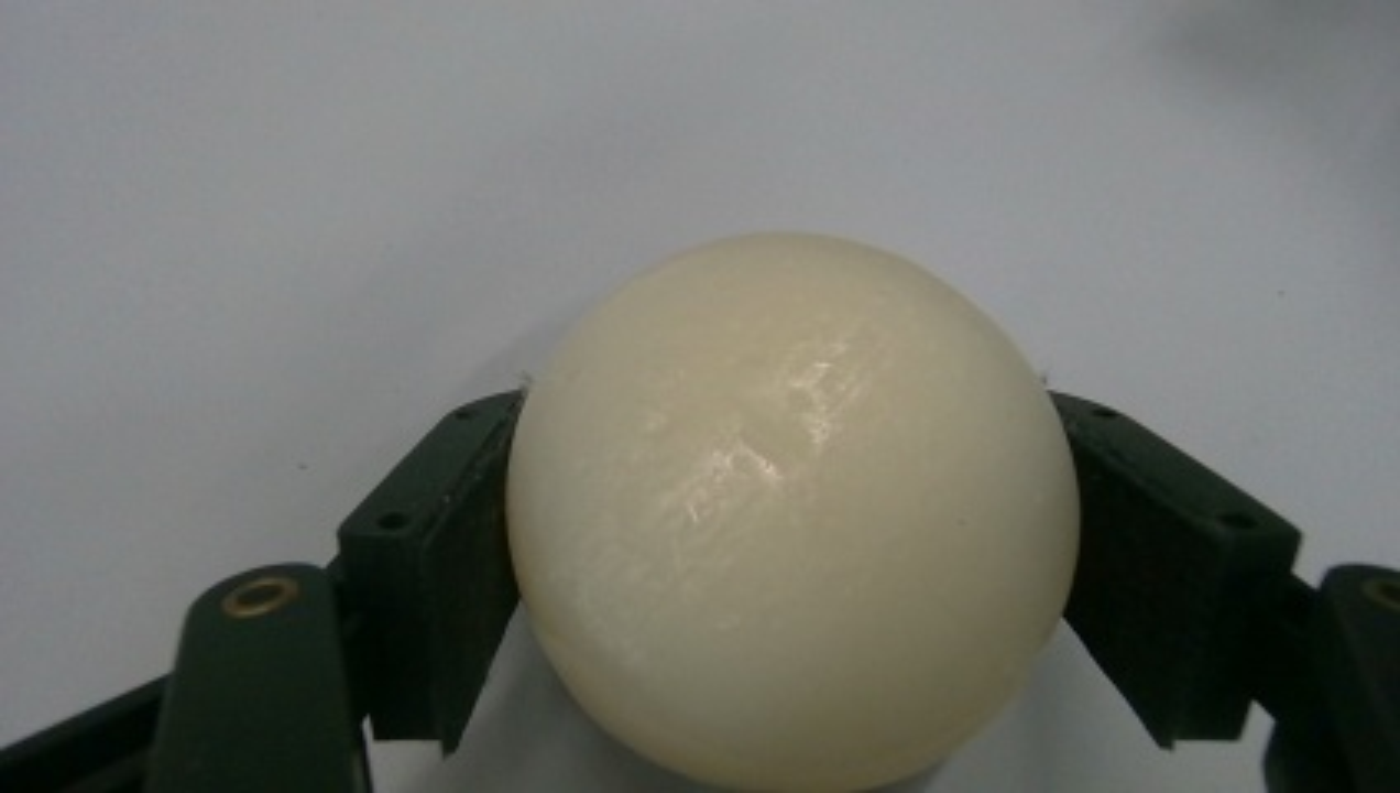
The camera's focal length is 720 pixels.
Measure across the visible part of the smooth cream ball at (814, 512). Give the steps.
Real span: about 5.6 cm
Edges: (510, 512), (1074, 512)
Span in pixels = 1074 - 510 = 564 px
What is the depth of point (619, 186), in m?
0.136
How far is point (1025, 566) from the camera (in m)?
0.067
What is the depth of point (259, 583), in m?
0.065
